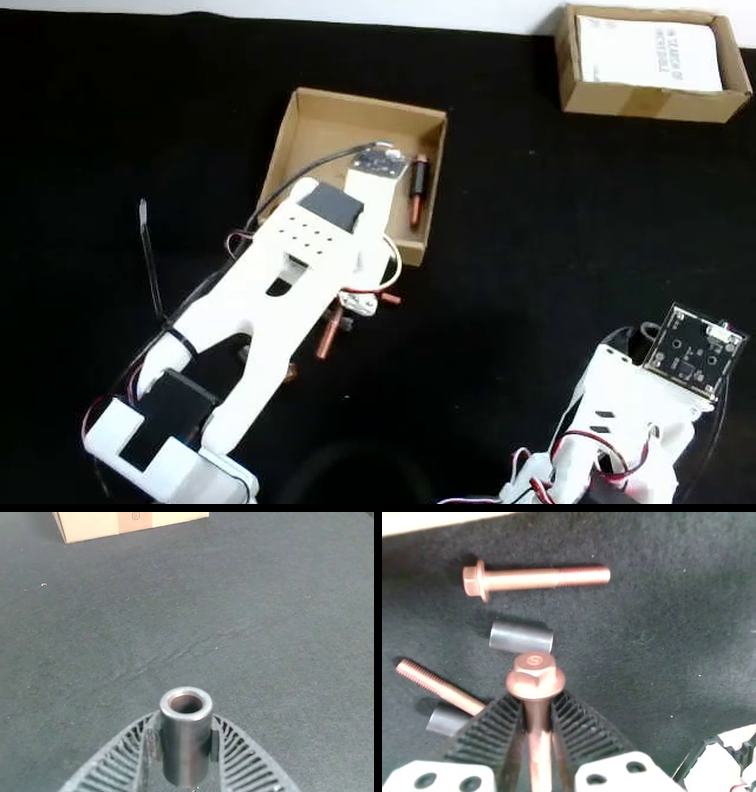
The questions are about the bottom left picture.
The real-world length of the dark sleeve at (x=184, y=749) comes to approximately 4.3 cm.
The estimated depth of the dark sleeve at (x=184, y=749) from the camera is 11.6 cm.
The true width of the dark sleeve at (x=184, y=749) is 1.9 cm.
